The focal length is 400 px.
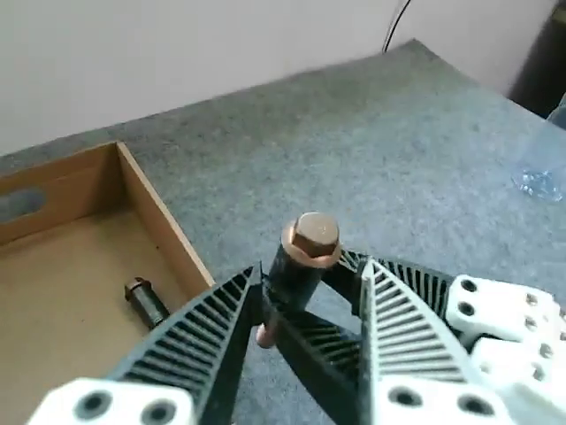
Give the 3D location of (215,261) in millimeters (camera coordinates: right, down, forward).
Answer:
(-42, 37, 277)

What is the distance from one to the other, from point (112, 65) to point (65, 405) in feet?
1.115

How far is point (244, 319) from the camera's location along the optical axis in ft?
0.354

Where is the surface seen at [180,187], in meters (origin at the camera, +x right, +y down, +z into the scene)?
(-0.076, -0.017, 0.319)

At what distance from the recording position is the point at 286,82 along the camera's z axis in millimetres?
451

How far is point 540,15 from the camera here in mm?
707

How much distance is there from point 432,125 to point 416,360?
0.396m

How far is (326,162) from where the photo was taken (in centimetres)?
36.5

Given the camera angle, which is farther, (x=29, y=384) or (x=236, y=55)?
(x=236, y=55)

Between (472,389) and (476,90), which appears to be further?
(476,90)

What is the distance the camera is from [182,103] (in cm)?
40.9

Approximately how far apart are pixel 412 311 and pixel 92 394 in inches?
2.76

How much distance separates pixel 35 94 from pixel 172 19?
130 mm

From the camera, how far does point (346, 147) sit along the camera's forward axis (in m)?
0.385

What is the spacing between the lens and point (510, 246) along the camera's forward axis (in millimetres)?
327

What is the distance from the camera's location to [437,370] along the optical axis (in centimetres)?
7.9

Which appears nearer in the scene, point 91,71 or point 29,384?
point 29,384

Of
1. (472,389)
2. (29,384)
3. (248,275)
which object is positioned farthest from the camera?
(29,384)

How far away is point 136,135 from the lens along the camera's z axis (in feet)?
1.173

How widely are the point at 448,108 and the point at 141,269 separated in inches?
14.88

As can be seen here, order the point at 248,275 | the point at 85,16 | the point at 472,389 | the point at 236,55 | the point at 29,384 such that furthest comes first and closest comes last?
the point at 236,55 → the point at 85,16 → the point at 29,384 → the point at 248,275 → the point at 472,389

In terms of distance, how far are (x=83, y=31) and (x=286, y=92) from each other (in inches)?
7.95

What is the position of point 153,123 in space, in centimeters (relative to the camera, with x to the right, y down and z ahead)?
(-11.4, -7.8, 37.3)
